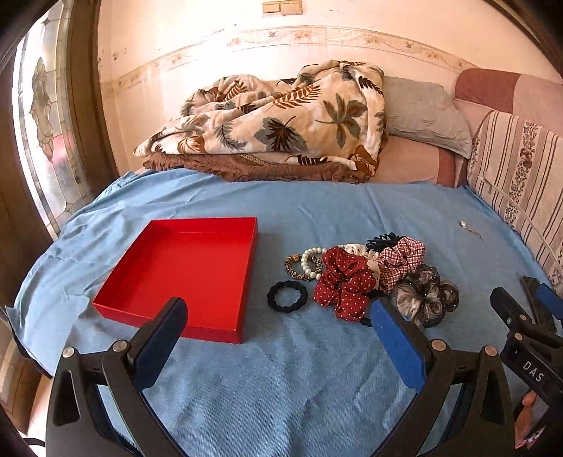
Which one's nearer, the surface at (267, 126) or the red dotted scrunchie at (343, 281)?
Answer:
the red dotted scrunchie at (343, 281)
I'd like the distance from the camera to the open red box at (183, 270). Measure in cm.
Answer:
33.0cm
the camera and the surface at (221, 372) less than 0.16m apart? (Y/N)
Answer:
N
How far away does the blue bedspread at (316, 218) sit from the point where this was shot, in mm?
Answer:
453mm
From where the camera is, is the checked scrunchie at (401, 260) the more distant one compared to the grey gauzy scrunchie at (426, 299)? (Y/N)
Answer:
Y
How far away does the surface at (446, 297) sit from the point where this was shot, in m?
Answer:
0.206m
